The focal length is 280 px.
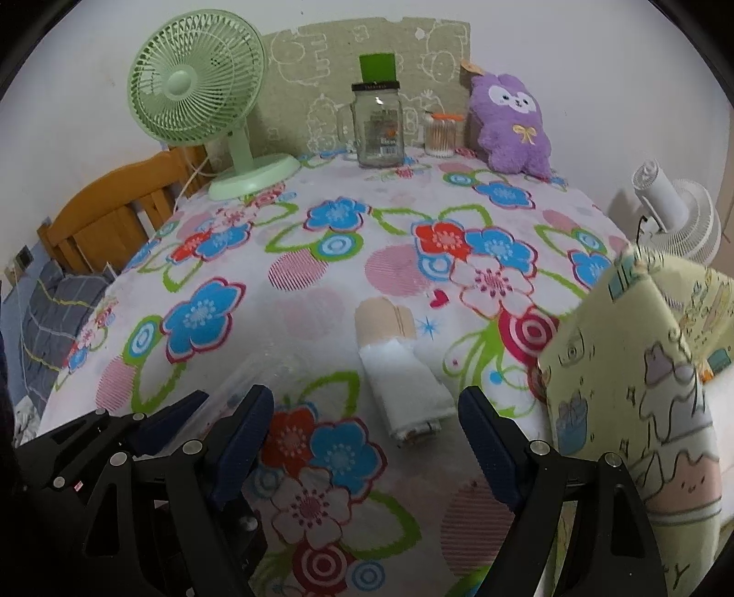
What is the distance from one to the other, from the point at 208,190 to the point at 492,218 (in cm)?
45.9

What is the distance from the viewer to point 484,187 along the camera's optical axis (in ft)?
1.082

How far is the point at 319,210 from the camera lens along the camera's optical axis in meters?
0.310

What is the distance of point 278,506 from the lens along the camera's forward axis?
113 millimetres

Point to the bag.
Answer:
(642, 391)

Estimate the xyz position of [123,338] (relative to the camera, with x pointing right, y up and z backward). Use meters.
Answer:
(-0.237, -0.023, -0.202)

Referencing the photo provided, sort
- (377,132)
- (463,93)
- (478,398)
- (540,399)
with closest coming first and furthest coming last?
(478,398)
(540,399)
(377,132)
(463,93)

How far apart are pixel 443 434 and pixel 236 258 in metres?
0.245

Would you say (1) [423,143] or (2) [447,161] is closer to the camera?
(2) [447,161]

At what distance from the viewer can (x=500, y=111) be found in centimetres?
32.8

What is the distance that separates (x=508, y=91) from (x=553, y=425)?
504 millimetres

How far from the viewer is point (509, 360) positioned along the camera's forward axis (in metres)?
0.158

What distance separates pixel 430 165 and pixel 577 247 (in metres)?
0.260

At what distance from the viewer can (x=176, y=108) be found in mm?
231

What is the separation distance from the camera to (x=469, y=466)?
120 mm

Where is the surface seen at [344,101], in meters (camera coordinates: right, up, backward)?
(-0.039, 0.404, -0.423)

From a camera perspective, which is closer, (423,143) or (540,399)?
(540,399)

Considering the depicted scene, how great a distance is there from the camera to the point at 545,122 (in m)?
0.399
